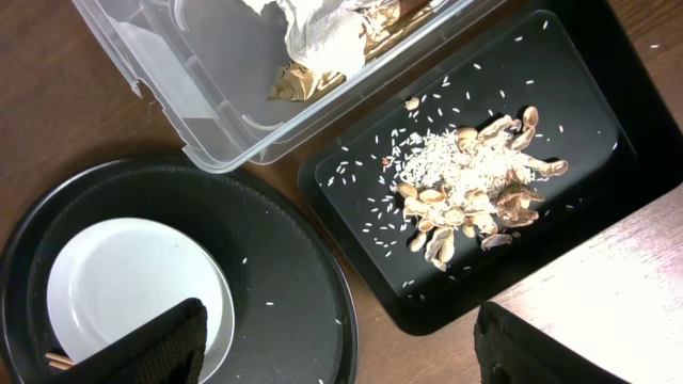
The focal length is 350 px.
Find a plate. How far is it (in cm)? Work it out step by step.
Pixel: (131, 267)
Opposite edges: (48, 281), (232, 309)
Apparent size = √((232 − 48)² + (309 − 281)²) = 186 px
Physical size ≈ 18.7 cm
Distance = focal length × physical size ÷ apparent size = 350 × 18.7 ÷ 186 = 35.2 cm
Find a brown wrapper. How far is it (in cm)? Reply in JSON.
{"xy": [395, 19], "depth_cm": 27.3}
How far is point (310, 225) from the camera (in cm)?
32.5
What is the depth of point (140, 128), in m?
0.327
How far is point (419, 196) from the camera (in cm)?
31.4
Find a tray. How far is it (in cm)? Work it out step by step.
Pixel: (617, 138)
Opposite edges: (341, 247), (641, 65)
Apparent size = √((641 − 341)² + (247 − 65)²) = 351 px
Physical size ≈ 28.3 cm
Distance = focal length × physical size ÷ apparent size = 350 × 28.3 ÷ 351 = 28.2 cm
